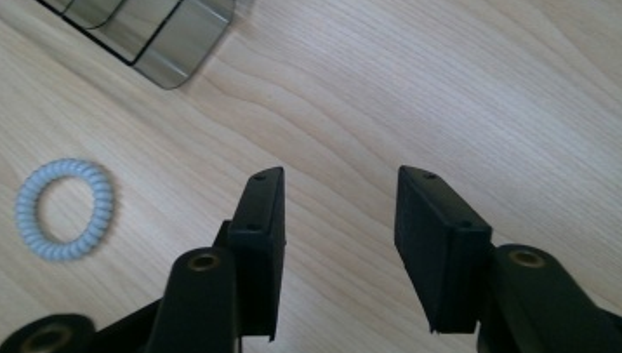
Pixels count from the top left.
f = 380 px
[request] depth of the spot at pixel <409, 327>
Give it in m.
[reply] The spot at pixel <409, 327> sits about 0.182 m away.
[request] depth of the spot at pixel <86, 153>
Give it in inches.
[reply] Roughly 8.0 in from the viewpoint.
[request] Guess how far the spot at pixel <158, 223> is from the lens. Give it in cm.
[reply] Close to 19.6 cm.
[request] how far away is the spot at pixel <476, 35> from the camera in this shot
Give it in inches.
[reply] Maybe 7.7 in.
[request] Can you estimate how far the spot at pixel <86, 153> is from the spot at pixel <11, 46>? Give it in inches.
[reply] Just about 3.2 in.
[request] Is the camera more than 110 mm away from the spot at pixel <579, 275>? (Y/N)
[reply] Y
